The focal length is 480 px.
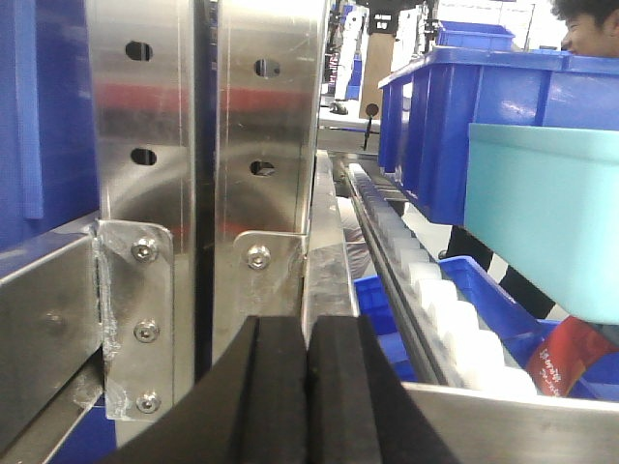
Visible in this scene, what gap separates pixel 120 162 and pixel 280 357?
0.603 ft

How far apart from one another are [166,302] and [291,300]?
7.5 cm

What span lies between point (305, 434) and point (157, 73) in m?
0.18

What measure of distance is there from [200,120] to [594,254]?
0.21m

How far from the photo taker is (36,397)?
9.53 inches

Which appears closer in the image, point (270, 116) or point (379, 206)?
point (270, 116)

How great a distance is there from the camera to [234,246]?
0.24 m

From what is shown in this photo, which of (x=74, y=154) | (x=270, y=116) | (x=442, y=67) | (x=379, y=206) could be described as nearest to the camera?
(x=270, y=116)

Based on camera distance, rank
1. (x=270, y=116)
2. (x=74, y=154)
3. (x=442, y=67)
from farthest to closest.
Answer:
(x=442, y=67)
(x=74, y=154)
(x=270, y=116)

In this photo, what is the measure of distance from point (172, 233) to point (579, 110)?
1.387ft

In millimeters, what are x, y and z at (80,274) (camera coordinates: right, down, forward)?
(-114, 33, 253)

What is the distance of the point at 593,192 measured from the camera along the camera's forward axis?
25.2cm

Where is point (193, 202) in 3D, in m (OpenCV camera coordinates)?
(-0.052, -0.004, 0.240)

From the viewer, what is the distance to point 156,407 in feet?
0.95

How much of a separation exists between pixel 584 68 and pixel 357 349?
18.53 inches

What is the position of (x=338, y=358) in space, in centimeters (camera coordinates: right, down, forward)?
(0.8, 2.8, 8.9)

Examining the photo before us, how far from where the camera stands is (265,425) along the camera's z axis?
0.08 m

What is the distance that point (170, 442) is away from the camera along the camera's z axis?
0.224ft

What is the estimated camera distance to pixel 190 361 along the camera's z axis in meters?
0.28

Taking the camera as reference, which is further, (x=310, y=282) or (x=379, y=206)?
(x=379, y=206)

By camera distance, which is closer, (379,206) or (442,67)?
(442,67)

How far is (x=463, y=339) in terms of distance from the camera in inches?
11.18

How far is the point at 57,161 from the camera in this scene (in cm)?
28.1
